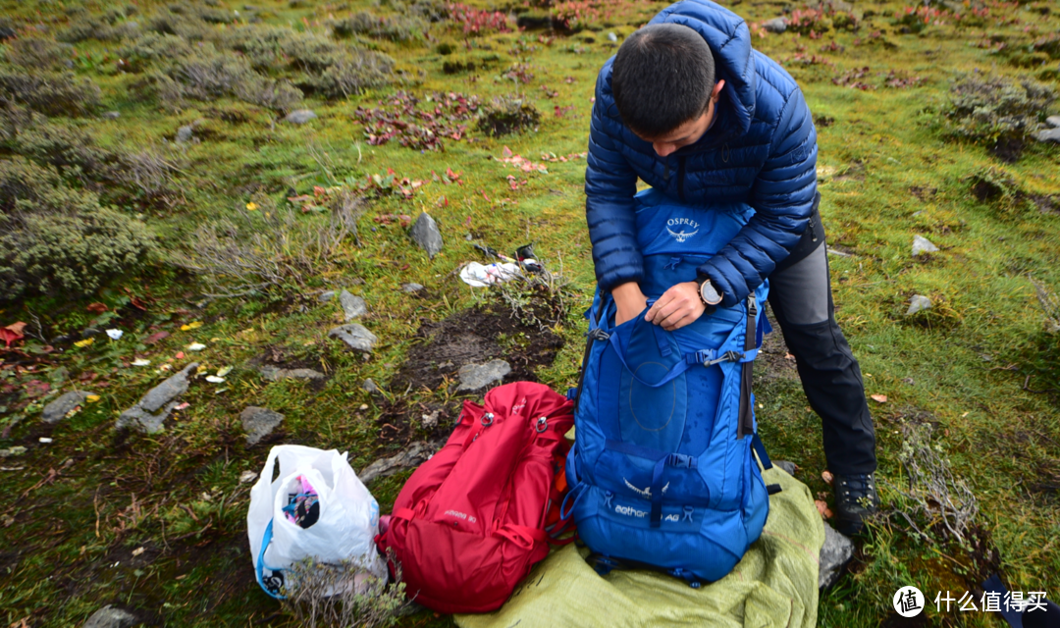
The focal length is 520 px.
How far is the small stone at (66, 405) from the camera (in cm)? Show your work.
Edge pixels: (43, 421), (87, 391)
True size ≈ 35.1 cm
Size in pixels = √((87 - 43)² + (421 - 391)²) = 53 px
Depth = focal length · true size / size in pixels = 520 · 35.1 / 53 = 344.4 cm
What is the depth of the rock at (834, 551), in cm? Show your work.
Edge pixels: (829, 524), (821, 589)
True size ≈ 31.4 cm
Size in pixels = √((829 - 821)² + (589 - 524)²) = 65 px
Depth = focal length · true size / size in pixels = 520 · 31.4 / 65 = 251.2 cm
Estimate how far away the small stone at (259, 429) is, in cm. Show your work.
Edge pixels: (240, 418), (283, 418)
True size ≈ 28.4 cm
Size in pixels = 283 - 240 = 43 px
Depth = focal length · true size / size in pixels = 520 · 28.4 / 43 = 343.4 cm
